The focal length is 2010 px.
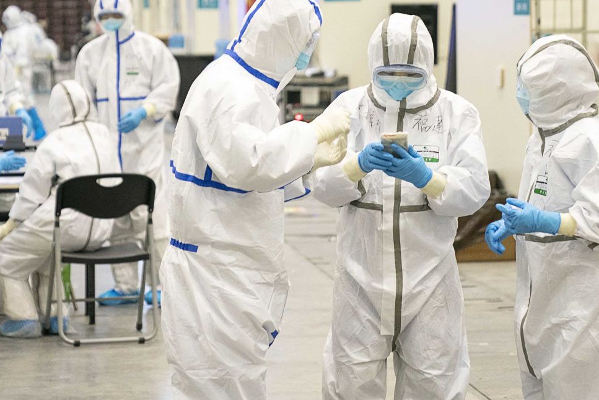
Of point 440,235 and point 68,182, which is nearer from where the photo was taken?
point 440,235

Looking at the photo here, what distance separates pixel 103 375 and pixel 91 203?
3.09 feet

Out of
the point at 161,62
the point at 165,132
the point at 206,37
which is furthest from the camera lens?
the point at 206,37

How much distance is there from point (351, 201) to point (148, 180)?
371 centimetres

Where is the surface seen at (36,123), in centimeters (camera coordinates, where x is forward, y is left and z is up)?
(1392, 182, 53)

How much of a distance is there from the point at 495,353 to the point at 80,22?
155 feet

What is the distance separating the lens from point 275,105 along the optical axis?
17.5ft

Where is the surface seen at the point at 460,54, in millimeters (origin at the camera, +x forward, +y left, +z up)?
(14796, -1182, 1069)

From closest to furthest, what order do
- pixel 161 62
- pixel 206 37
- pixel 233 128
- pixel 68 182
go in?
pixel 233 128
pixel 68 182
pixel 161 62
pixel 206 37

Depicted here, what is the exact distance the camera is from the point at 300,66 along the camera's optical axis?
5.47 meters

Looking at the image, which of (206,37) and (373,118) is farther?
(206,37)

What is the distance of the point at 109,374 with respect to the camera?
28.2 ft

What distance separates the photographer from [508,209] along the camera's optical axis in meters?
5.41

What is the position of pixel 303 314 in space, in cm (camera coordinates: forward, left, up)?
(1061, -2, -60)

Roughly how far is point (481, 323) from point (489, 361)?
1241 mm

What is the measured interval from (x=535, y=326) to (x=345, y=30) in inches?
625

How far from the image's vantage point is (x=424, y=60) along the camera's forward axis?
5539mm

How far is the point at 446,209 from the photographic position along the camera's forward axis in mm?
5462

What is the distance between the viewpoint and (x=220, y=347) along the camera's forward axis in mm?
5142

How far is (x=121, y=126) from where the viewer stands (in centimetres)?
1142

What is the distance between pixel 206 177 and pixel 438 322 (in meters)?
0.85

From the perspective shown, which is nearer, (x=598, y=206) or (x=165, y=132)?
(x=598, y=206)

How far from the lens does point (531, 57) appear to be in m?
5.64
